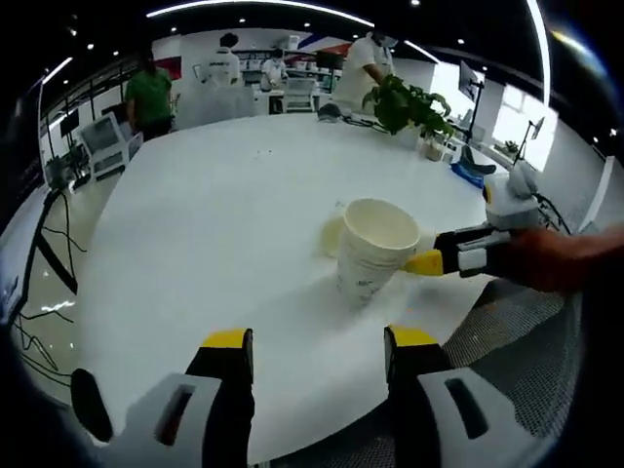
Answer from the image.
From where this photo was taken, how far away is the spot at 166,304 (inches)?
7.9 in

The spot at 200,373 closer than the spot at 480,166? True or false?
true

what is distance of the spot at 190,233 to the camera
[inches]
11.6 in

Between the spot at 281,292 and the spot at 182,363, which is nearer the lens?
the spot at 182,363

Give the depth of the spot at 343,291 relative to the camera. [inches]
9.1 in

distance the spot at 343,291 and the spot at 281,292
[inches]
3.0 in

need distance the spot at 182,363 to the spot at 166,304
[inches]
3.3 in

Judging from the image, how far is the spot at 190,233 from the spot at 200,373 (inches)?
11.5 in

